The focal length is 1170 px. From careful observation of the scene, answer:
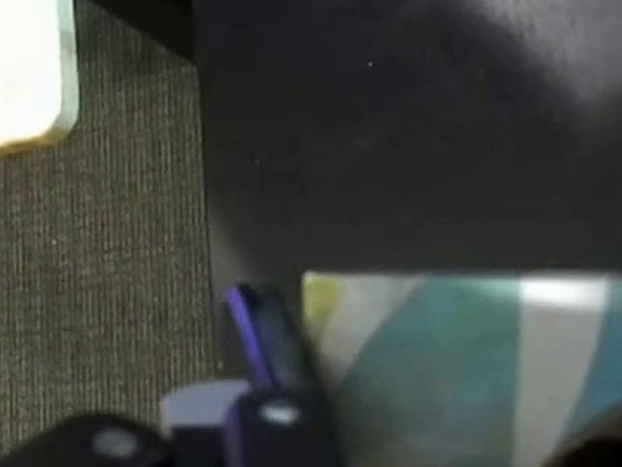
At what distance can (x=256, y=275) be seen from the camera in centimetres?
51.7

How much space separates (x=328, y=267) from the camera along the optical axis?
19.93 inches

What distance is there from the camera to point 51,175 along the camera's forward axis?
4.571 feet

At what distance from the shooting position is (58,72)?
53.7 centimetres

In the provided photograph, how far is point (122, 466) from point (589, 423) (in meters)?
0.052

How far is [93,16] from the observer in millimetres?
1391

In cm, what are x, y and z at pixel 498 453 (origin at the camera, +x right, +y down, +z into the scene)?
(2.1, 2.5, 13.9)

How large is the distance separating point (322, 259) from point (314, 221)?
0.017 metres

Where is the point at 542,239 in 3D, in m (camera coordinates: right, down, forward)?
(0.087, 0.003, 0.481)

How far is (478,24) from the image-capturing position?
49.9 centimetres

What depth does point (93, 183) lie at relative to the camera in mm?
1371

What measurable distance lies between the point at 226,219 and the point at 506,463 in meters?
0.393

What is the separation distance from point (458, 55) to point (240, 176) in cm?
10.4

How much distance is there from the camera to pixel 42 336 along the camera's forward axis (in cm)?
137.3

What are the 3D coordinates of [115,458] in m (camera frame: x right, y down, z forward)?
(-0.020, 0.024, 0.121)

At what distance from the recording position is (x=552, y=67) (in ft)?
1.599
